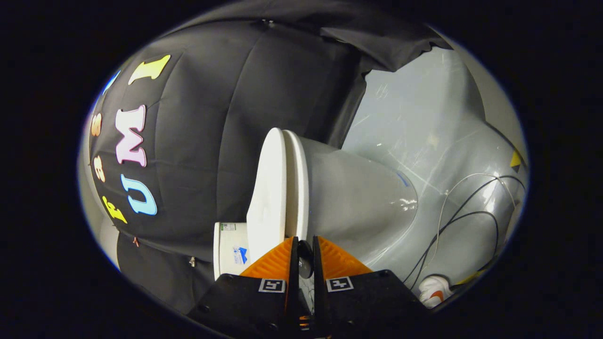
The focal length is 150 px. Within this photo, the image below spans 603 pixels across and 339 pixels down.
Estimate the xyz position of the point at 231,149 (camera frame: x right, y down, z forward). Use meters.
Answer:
(-0.281, -0.100, 0.521)

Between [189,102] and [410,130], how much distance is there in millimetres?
699

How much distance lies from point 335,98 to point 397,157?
1.169ft

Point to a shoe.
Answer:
(435, 289)

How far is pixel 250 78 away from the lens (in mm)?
420

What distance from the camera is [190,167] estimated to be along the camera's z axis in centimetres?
48.7

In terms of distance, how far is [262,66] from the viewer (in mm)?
403

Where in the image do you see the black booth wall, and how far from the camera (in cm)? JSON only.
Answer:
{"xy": [202, 141], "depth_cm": 47.2}

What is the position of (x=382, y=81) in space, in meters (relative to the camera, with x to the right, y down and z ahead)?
(0.208, -0.282, 0.299)

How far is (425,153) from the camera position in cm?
20.0

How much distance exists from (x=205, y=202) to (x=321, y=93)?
715 mm

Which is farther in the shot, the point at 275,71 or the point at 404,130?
the point at 275,71

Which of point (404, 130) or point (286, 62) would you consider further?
point (286, 62)

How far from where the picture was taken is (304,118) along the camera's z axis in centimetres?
53.0

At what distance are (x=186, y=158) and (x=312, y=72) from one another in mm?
627

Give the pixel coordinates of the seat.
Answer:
(297, 188)

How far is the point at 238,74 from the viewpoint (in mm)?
401

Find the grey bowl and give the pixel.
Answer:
(358, 202)

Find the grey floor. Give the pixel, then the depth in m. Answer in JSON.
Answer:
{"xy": [424, 123], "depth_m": 0.203}

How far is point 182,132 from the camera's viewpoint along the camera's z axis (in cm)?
41.9

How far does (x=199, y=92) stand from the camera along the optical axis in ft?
1.255

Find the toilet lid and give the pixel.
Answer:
(268, 188)

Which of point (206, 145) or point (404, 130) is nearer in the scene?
point (404, 130)
